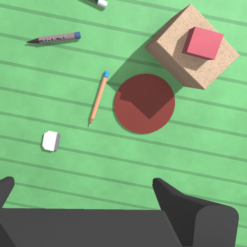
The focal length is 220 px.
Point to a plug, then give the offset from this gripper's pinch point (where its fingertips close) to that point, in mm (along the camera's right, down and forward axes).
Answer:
[51,140], offset (-106, -2, 262)

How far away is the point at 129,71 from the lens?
0.38 meters

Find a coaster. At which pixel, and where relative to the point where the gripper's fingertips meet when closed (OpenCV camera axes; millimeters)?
(144, 103), offset (56, -66, 272)

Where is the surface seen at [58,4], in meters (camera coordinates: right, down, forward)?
(-0.104, -0.189, 0.344)

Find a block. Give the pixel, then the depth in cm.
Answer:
[202, 43], 29.1 cm

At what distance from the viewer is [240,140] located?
432 millimetres

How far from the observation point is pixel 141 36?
371mm

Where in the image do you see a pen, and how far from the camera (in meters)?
(98, 96), 0.377 meters

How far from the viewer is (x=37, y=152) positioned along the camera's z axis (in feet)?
1.29

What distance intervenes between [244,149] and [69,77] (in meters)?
0.34

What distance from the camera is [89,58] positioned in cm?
36.9

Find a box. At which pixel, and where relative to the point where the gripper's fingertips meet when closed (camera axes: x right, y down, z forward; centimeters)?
(184,63), offset (10.2, -11.2, 19.1)

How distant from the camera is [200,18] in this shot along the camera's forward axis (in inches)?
11.89

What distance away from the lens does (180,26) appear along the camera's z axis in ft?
0.99

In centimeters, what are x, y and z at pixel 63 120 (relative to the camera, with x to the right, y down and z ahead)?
(-10.8, -0.5, 38.6)

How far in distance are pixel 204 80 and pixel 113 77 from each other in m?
0.14

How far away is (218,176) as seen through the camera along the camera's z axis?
17.46 inches

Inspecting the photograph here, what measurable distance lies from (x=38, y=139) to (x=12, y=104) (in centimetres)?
7.7
